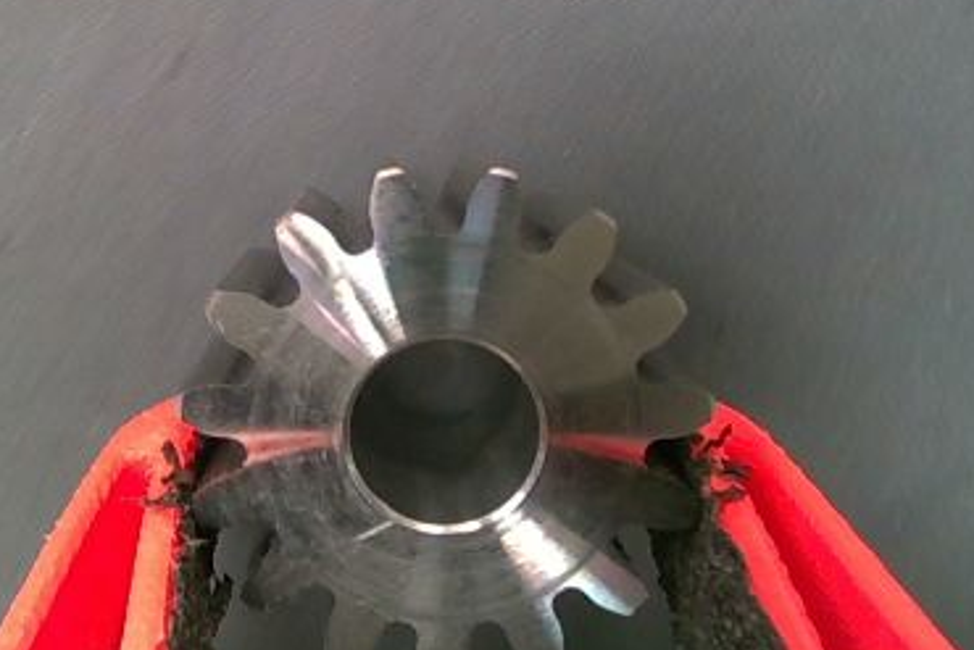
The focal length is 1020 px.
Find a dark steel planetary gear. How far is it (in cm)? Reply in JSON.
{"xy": [393, 477], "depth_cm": 7.8}
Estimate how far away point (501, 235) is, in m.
0.080
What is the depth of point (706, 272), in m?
0.113
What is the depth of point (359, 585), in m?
0.078
